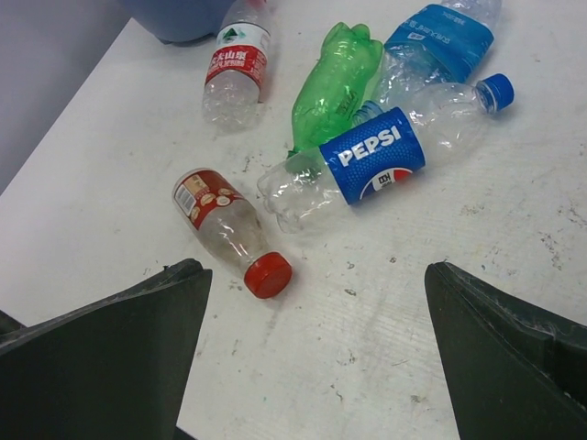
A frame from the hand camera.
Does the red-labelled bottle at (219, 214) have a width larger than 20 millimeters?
Yes
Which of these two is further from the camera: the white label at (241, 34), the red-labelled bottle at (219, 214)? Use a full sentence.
Between the white label at (241, 34) and the red-labelled bottle at (219, 214), the one lying at greater depth is the white label.
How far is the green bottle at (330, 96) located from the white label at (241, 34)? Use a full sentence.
The segment joining the green bottle at (330, 96) and the white label at (241, 34) has a length of 178 millimeters.
